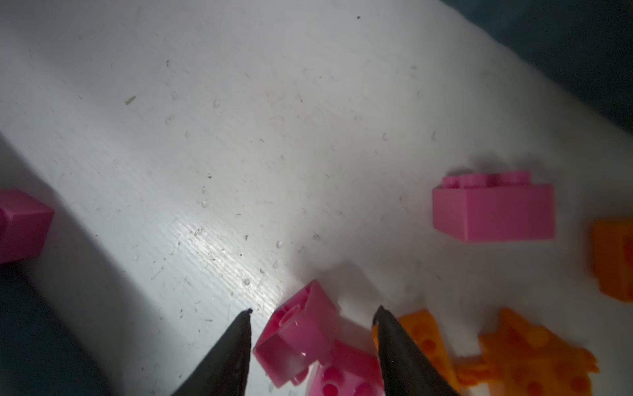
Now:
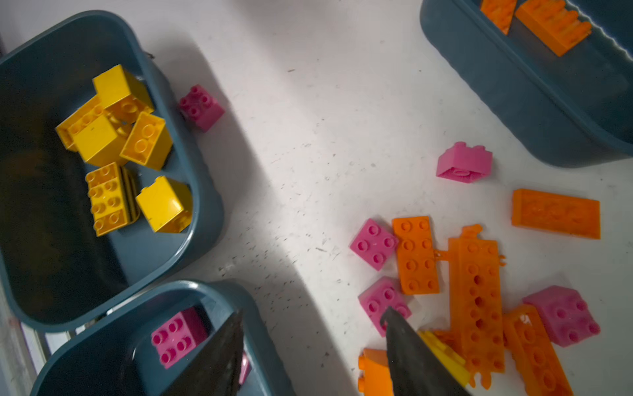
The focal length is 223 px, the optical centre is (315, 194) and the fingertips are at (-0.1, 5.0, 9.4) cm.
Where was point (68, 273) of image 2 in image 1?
out of view
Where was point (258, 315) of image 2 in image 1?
out of view
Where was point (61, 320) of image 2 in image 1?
out of view
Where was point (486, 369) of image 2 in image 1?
out of view
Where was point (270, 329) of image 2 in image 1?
out of view
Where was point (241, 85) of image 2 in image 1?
[62, 155]
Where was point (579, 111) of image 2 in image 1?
out of view
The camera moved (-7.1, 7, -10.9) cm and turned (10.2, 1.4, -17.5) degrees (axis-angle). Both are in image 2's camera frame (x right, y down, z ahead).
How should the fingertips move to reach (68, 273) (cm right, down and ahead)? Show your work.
Same point in image 1: out of view, so can't triangulate
Depth ~ 20.0 cm
Right of the camera ~ -22.3 cm
Down from the camera ~ 6.7 cm
Offset = (right, down, depth) - fingertips = (-22.3, 6.7, 20.0) - (-0.1, 5.0, 9.4) = (-22.2, 1.7, 10.6) cm
Would the fingertips close on that exact spot? no
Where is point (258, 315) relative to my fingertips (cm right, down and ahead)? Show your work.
Same point in image 1: out of view, so can't triangulate
Depth ~ 20.2 cm
Right of the camera ~ -5.2 cm
Down from the camera ~ 10.3 cm
Offset = (right, down, depth) - fingertips = (-5.2, 10.3, 20.2) - (-0.1, 5.0, 9.4) = (-5.1, 5.3, 10.8) cm
Would the fingertips close on that exact spot? no
